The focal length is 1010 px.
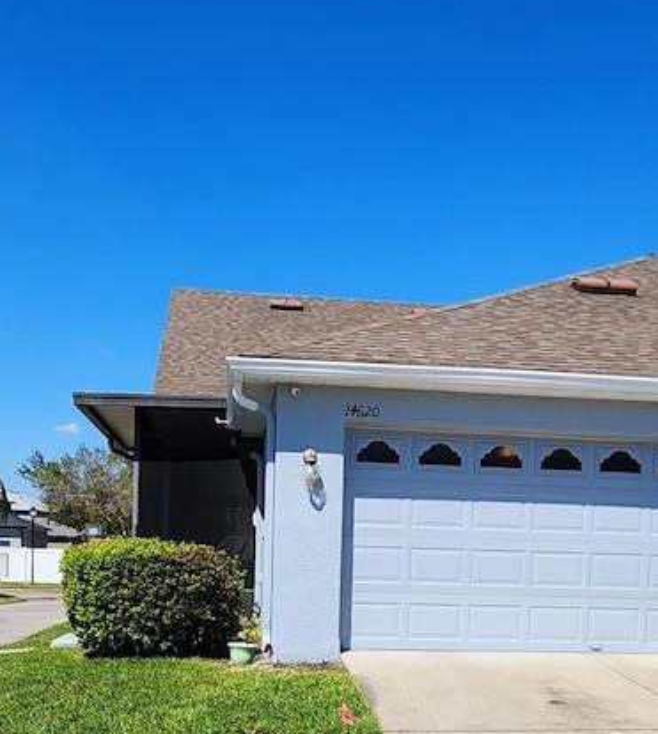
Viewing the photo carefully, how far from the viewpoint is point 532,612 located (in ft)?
33.3

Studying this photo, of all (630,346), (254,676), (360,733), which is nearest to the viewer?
(360,733)

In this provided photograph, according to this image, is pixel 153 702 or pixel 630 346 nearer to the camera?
pixel 153 702

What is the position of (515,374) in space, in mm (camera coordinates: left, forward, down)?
(-1847, 9902, 78)

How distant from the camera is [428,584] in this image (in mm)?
10168

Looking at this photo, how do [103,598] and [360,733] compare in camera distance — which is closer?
[360,733]

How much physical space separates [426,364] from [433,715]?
12.0ft

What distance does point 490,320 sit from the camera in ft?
37.0

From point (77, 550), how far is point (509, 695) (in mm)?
4832

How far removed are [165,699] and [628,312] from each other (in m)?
7.11

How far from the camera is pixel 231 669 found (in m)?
9.41

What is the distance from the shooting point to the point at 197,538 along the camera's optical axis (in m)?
18.4

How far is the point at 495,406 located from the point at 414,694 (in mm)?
3233

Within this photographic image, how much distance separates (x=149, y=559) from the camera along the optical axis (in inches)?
399

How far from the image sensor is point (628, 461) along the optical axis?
1041 cm

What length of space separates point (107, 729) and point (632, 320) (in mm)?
7592

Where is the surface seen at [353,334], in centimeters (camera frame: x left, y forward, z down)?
(-27, 1059, -34)

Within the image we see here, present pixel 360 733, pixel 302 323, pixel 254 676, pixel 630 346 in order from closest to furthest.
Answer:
pixel 360 733
pixel 254 676
pixel 630 346
pixel 302 323

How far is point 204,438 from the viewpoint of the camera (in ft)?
53.7

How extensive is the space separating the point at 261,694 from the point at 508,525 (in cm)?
340

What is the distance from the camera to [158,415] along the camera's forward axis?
14728mm

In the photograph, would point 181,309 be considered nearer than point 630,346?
No

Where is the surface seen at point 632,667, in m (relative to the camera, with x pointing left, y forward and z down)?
(-2.96, 9.48, 2.94)
